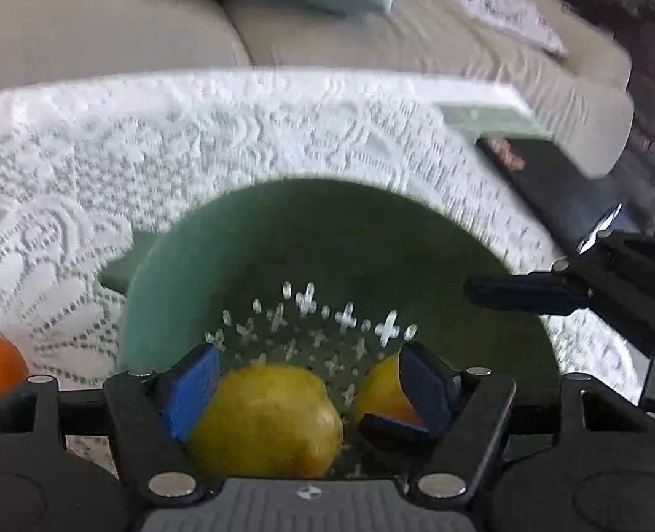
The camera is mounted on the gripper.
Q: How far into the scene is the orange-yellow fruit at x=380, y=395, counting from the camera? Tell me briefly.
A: The orange-yellow fruit at x=380, y=395 sits 205mm from the camera.
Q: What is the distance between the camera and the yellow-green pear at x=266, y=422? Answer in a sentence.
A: In camera coordinates, the yellow-green pear at x=266, y=422 has a depth of 171mm.
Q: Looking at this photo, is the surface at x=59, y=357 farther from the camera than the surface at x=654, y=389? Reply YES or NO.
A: YES.
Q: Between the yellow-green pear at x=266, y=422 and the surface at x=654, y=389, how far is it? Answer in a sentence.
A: The yellow-green pear at x=266, y=422 lies at a distance from the surface at x=654, y=389 of about 138mm.
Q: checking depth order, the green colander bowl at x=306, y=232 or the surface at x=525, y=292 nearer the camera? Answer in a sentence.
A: Of the surface at x=525, y=292 and the green colander bowl at x=306, y=232, the one nearer the lens is the surface at x=525, y=292.
